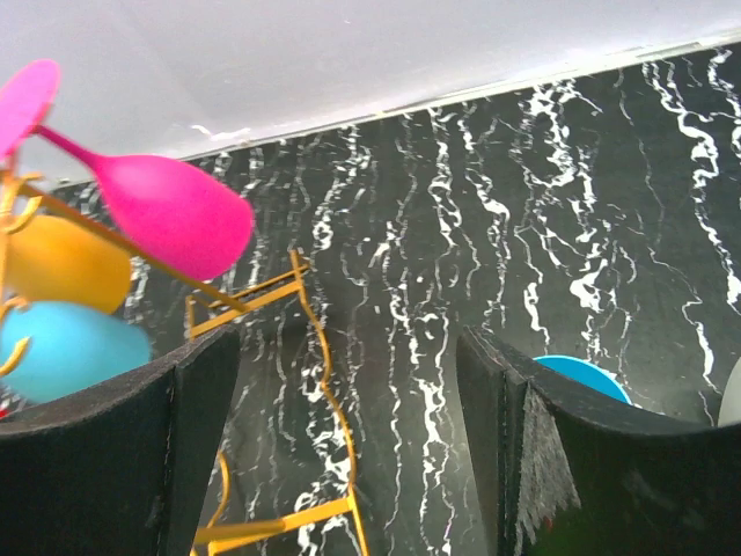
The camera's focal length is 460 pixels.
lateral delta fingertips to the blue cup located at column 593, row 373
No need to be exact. Right: 14 cm
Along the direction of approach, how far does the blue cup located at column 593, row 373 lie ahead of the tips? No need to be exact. 5 cm
